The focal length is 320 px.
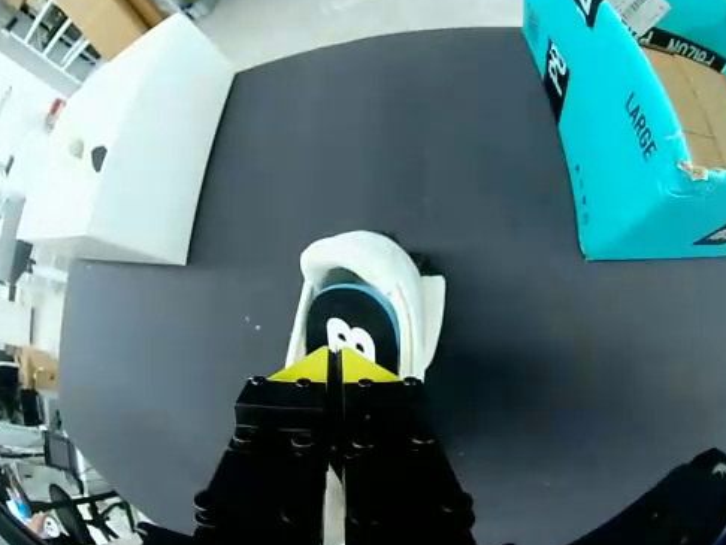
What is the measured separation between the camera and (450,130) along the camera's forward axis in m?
0.27

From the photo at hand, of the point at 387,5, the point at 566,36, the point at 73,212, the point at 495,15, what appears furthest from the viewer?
the point at 387,5

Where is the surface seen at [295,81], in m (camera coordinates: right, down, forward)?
(-0.083, -0.240, 0.340)

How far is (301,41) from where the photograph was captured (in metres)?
1.45

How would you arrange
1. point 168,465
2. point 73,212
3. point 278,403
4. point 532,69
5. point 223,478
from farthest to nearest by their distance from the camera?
point 73,212, point 168,465, point 532,69, point 278,403, point 223,478

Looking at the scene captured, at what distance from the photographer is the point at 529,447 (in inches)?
7.98

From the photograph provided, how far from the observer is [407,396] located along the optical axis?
0.09 metres

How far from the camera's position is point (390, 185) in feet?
0.91

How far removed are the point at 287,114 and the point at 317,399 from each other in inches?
13.40

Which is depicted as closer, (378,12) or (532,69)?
(532,69)

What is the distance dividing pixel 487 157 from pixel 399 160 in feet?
0.27

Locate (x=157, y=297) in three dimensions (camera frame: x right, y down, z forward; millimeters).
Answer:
(-253, 38, 334)

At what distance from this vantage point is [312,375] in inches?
3.81

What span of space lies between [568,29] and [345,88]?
24.8 cm

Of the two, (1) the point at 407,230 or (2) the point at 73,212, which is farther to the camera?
(2) the point at 73,212

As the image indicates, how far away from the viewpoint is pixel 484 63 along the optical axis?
0.27m

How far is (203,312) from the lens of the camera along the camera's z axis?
12.12 inches

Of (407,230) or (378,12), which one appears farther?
(378,12)

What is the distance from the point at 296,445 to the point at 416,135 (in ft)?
0.92

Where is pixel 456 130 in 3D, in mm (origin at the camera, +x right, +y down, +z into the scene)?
(91, -131, 269)

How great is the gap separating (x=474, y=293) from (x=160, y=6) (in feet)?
11.85

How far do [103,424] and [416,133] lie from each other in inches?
23.61

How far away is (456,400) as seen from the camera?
8.99 inches
